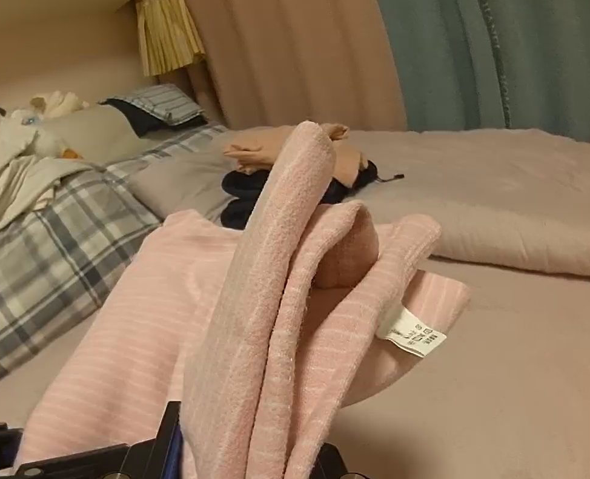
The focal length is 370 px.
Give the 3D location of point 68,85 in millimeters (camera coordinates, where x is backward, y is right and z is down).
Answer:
(-1142, -803, -636)

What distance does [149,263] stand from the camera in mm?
196

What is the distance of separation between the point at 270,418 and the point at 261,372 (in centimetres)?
1.1

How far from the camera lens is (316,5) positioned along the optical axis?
1.18m

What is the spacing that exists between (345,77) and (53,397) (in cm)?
136.1

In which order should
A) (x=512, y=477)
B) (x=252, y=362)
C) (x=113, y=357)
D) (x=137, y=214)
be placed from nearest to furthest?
(x=252, y=362), (x=113, y=357), (x=512, y=477), (x=137, y=214)

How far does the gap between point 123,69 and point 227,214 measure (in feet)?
3.46

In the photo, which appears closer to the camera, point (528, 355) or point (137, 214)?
point (528, 355)

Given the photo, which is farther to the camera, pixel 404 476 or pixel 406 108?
pixel 406 108

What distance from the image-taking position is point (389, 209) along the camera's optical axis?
2.041 feet

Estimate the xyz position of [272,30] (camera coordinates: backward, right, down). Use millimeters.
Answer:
(-1281, -50, -813)

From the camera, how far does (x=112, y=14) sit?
1288mm

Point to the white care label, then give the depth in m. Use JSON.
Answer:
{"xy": [407, 334], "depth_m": 0.118}

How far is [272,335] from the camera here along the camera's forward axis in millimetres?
83

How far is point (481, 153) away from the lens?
0.90 m

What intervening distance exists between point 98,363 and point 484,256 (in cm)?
53.5

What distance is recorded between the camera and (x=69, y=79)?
115.0cm

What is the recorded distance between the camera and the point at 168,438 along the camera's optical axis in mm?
84

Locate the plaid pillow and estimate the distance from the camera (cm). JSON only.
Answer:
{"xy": [4, 290], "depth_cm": 53.8}
